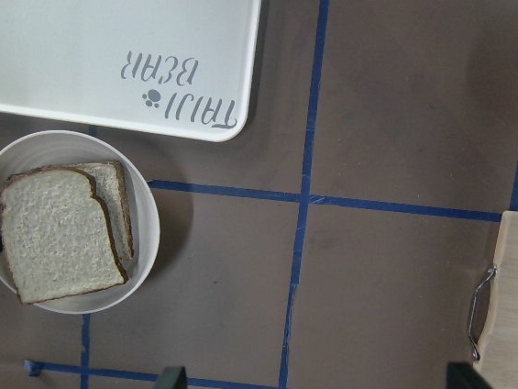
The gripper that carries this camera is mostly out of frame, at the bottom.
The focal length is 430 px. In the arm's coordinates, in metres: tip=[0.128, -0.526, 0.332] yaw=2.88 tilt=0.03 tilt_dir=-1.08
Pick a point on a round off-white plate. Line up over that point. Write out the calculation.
Round off-white plate: pixel (59, 147)
Going straight down, the gripper lands at: (300, 244)
Error right in the picture ≈ -0.252 m
Error up in the picture ≈ 0.116 m
Picture right, in the arm's axes = (cos(yaw), sin(yaw)) = (cos(2.88), sin(2.88)) = (-0.966, 0.259)
Picture up, in the arm's axes = (-sin(yaw), cos(yaw)) = (-0.259, -0.966)
Move = error right × picture right + error up × picture up = -0.252 × (-0.966, 0.259) + 0.116 × (-0.259, -0.966) = (0.213, -0.177) m
New position = tip + move = (0.128, -0.526) + (0.213, -0.177) = (0.341, -0.703) m
Distance to move = √(0.213² + (-0.177)²) = 0.277 m
Lined up already (within 0.02 m)? 0.277 ≥ 0.02, so no
